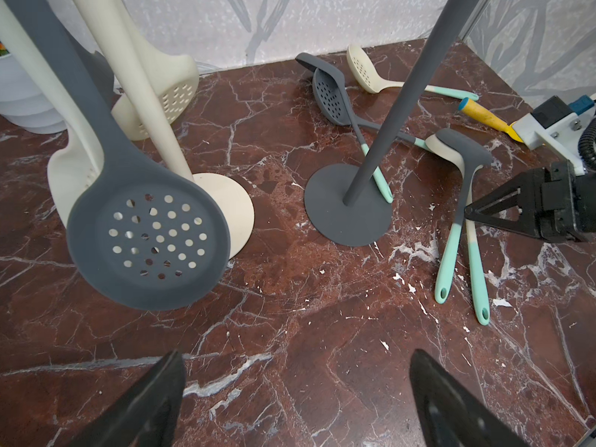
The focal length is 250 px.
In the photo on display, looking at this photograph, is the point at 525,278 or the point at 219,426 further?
the point at 525,278

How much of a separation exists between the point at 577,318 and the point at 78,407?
2.083 feet

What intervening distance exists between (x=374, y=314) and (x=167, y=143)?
0.977 feet

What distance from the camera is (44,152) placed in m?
0.36

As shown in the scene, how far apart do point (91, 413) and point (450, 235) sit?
47.4 cm

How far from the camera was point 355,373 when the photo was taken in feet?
0.97

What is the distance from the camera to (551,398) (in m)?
0.31

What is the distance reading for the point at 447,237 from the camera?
393 millimetres

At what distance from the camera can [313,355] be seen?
29.7 centimetres

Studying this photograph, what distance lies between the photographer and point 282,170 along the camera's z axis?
406 millimetres

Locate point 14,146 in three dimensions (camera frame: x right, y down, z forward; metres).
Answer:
(-0.410, -0.105, 0.363)

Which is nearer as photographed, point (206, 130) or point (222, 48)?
point (206, 130)

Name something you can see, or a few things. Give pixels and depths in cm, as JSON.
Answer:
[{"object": "dark grey perforated skimmer", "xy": [147, 237], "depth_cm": 18.4}, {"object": "dark grey disc-footed rack", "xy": [349, 208], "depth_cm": 38.7}]

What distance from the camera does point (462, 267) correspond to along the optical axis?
374mm

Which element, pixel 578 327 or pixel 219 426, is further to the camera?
pixel 578 327

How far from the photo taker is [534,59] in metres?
0.59

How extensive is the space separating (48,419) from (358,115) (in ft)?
1.88

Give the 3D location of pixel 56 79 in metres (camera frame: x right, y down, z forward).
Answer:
(-0.122, -0.068, 0.126)
